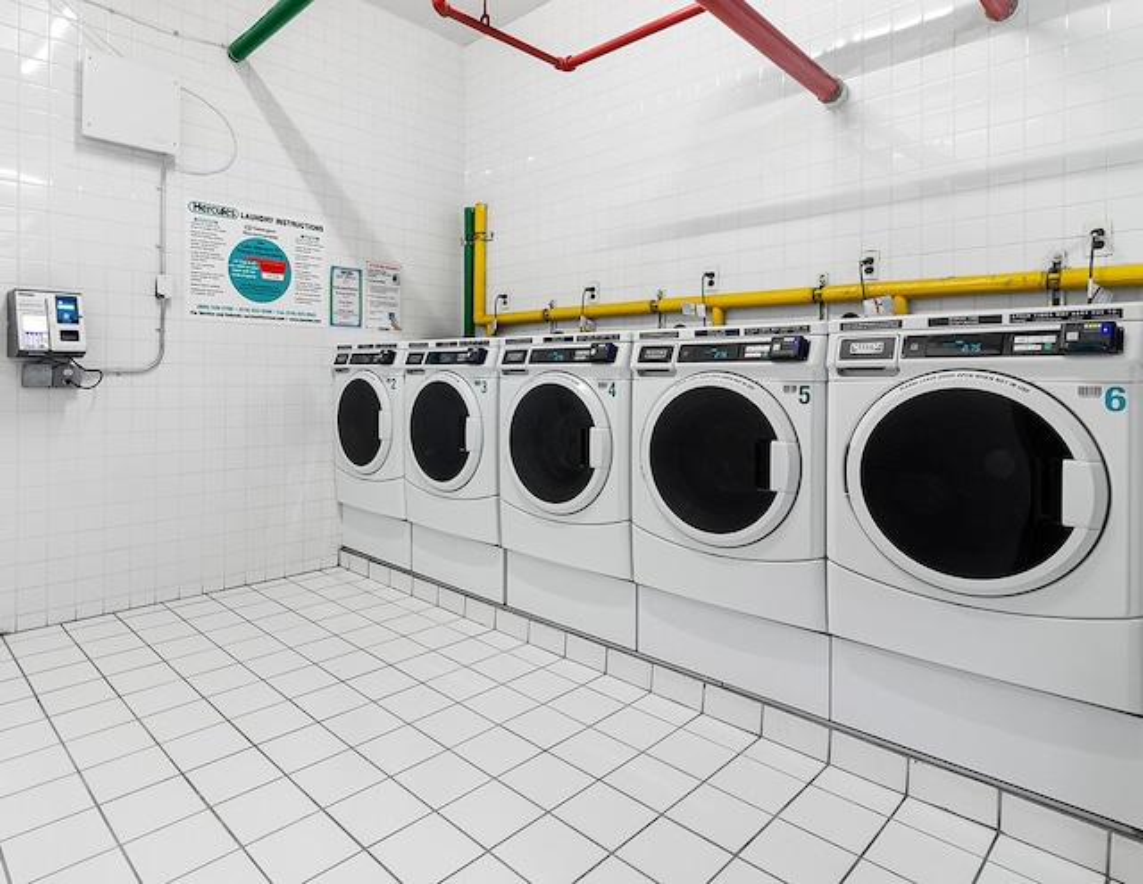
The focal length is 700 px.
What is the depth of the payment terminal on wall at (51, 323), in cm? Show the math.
Endpoints: (6, 323), (84, 323)
Physical span ≈ 32.3 cm
Span in the image = 84 - 6 = 78 px
Distance = focal length × physical span / span in the image = 700 × 32.3 / 78 = 289.9 cm
